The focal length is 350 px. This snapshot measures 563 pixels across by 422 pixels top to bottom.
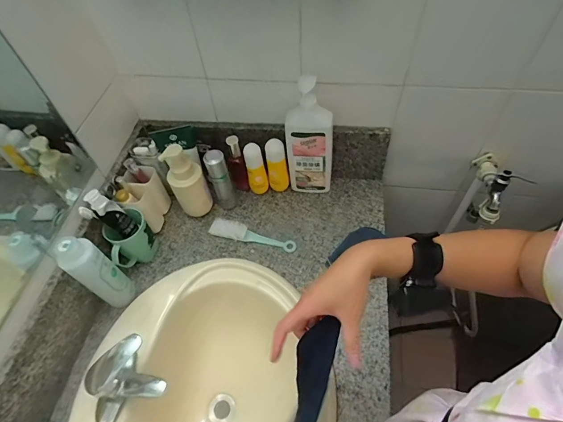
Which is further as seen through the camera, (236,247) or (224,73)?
(236,247)

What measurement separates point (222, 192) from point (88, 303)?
0.340 metres

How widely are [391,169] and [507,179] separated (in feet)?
0.758

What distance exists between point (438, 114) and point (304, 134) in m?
0.273

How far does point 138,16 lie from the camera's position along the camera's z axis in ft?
2.030

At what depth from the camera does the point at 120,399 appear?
57.1cm

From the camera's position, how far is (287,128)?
683mm

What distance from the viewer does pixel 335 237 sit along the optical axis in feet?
2.491

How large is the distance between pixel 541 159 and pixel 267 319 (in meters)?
0.683

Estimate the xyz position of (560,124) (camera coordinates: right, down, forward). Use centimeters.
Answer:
(55.0, -17.1, 68.4)

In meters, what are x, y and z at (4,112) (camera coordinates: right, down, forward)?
(-0.663, -0.236, 0.828)

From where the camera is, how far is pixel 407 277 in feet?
1.341

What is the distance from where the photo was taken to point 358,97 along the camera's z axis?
68.9 centimetres

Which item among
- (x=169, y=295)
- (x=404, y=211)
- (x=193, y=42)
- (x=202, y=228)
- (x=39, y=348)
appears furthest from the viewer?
(x=404, y=211)

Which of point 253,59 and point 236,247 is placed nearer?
point 253,59

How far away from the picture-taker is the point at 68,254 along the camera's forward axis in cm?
55.1

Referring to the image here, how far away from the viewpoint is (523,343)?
0.741m

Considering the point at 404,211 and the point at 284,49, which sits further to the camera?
the point at 404,211

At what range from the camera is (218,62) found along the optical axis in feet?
2.196

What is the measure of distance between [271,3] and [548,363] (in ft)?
1.968

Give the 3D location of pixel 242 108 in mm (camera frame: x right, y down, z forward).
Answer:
(-85, -220, 744)

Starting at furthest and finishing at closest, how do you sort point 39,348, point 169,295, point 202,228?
point 202,228
point 169,295
point 39,348

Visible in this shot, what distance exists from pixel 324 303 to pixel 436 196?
0.589m
